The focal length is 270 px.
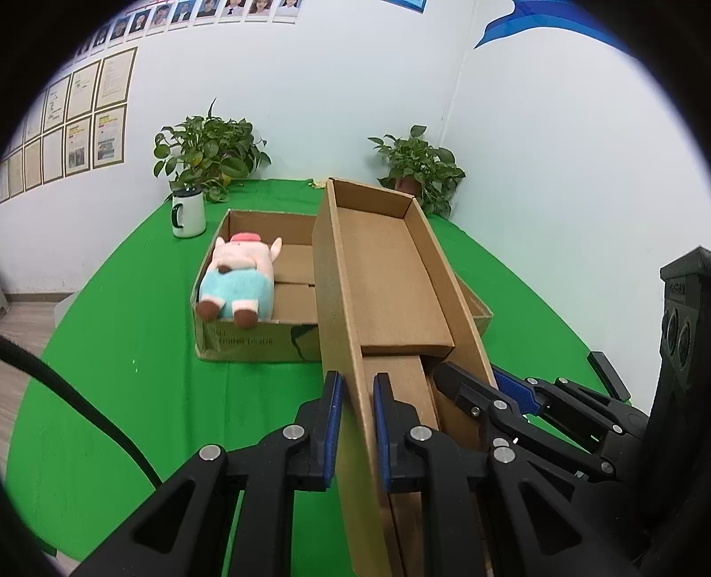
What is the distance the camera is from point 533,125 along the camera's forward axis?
65.5cm

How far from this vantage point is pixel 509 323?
21.75 inches

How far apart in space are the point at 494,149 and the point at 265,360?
3.610 ft

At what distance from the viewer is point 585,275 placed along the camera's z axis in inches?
22.71

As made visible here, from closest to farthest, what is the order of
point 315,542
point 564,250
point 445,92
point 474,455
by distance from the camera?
point 474,455, point 315,542, point 564,250, point 445,92

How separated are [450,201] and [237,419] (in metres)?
1.238

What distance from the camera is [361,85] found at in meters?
0.962

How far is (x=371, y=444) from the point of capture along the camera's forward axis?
0.098 meters

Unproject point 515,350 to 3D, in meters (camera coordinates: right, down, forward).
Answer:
(0.311, 0.083, 0.473)

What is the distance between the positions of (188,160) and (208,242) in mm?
500

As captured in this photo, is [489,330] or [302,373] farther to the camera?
[489,330]

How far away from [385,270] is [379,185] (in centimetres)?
129.2

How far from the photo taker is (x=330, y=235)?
165mm

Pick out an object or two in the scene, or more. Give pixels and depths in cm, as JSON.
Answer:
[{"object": "narrow box", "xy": [381, 284], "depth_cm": 17.9}]

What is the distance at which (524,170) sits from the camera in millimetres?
745

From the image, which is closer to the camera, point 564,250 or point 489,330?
point 489,330

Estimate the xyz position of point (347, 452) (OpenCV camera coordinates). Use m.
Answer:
(-0.005, 0.067, 0.115)

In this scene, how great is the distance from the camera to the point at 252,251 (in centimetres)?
33.9
